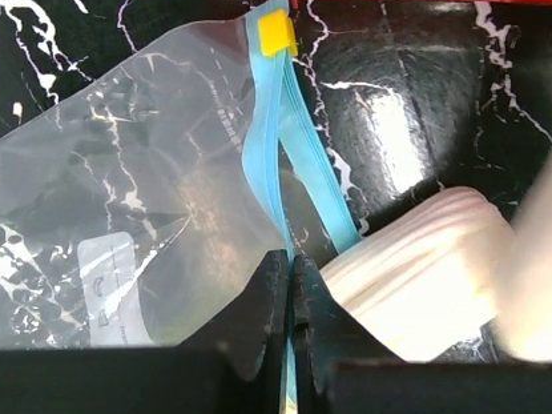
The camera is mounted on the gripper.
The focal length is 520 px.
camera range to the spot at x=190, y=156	24.7 centimetres
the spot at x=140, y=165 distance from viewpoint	24.9 centimetres
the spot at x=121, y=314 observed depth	25.5 centimetres
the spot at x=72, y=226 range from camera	24.6 centimetres
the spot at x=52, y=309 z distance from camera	25.3 centimetres
